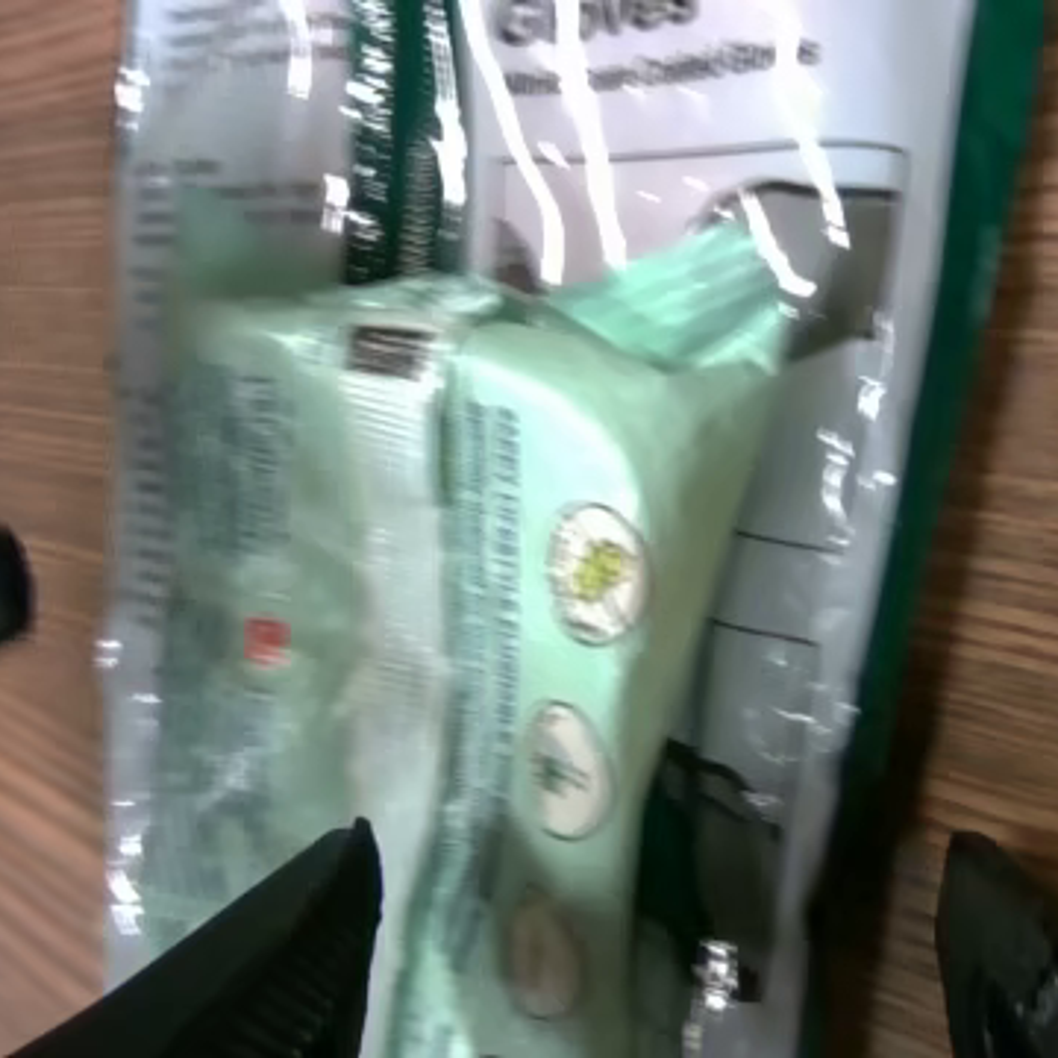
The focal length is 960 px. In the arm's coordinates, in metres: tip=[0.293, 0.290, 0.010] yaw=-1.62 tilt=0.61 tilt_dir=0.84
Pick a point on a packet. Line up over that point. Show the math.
Packet: pixel (512, 142)
Spot straight below the gripper: (656, 876)
Error right in the picture: about -0.026 m
Error up in the picture: about 0.079 m
Picture right, in the arm's axes = (cos(yaw), sin(yaw)) = (cos(-1.62), sin(-1.62)) = (-0.049, -0.999)
Picture up, in the arm's axes = (-sin(yaw), cos(yaw)) = (0.999, -0.049)
Move = error right * picture right + error up * picture up = -0.026 * (-0.049, -0.999) + 0.079 * (0.999, -0.049) = (0.080, 0.022) m
Goal = tip + move = (0.293, 0.290) + (0.080, 0.022) = (0.373, 0.312) m
Distance to move = sqrt(0.080^2 + 0.022^2) = 0.083 m
Lined up before moving (within 0.02 m)? 0.083 >= 0.02, so no
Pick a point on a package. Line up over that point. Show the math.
Package: pixel (650, 160)
Spot straight below the gripper: (656, 876)
Error right in the picture: about -0.007 m
Error up in the picture: about 0.074 m
Picture right, in the arm's axes = (cos(yaw), sin(yaw)) = (cos(-1.62), sin(-1.62)) = (-0.049, -0.999)
Picture up, in the arm's axes = (-sin(yaw), cos(yaw)) = (0.999, -0.049)
Move = error right * picture right + error up * picture up = -0.007 * (-0.049, -0.999) + 0.074 * (0.999, -0.049) = (0.074, 0.003) m
Goal = tip + move = (0.293, 0.290) + (0.074, 0.003) = (0.367, 0.293) m
Distance to move = sqrt(0.074^2 + 0.003^2) = 0.074 m
Lined up before moving (within 0.02 m)? 0.074 >= 0.02, so no
